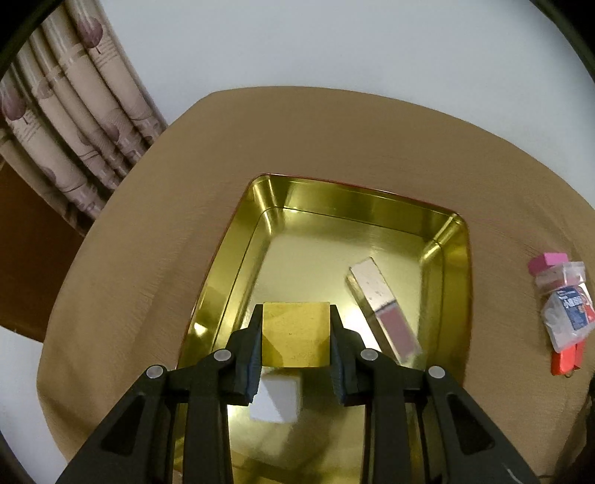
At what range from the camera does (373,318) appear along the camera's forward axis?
0.146 m

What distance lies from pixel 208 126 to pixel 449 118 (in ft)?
1.348

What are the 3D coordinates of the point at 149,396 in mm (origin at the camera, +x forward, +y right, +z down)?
(49, -47, 45)

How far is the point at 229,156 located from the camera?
26.4 cm

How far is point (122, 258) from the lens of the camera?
214 mm

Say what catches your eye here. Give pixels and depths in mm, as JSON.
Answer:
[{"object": "small gold box", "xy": [296, 333], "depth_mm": 100}, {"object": "pale cap", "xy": [382, 302], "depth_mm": 146}, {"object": "white block", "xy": [277, 404], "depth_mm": 118}, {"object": "gold tin", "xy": [452, 257], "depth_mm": 155}]

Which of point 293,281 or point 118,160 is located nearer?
point 293,281

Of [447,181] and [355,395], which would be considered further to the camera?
[447,181]

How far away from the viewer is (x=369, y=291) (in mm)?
150

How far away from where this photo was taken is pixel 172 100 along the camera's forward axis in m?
0.483

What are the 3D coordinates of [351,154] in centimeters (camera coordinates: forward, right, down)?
(23.8, 6.2, -11.4)

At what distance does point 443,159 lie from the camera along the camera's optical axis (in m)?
0.224

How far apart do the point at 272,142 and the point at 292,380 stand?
26.4cm

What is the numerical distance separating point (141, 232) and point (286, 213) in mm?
182

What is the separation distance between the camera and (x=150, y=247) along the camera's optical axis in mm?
215

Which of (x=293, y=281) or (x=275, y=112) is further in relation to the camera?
(x=275, y=112)

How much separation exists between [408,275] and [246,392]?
6.18 inches

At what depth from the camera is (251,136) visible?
27.9 cm
